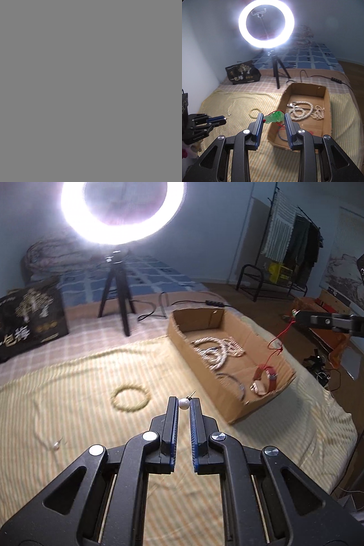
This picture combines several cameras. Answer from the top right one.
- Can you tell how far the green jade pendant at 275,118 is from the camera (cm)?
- 12 cm
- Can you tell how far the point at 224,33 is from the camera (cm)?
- 61 cm
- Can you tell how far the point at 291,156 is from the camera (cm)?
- 21 cm
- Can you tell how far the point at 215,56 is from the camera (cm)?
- 60 cm
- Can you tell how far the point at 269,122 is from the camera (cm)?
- 12 cm
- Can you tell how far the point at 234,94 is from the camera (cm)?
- 51 cm
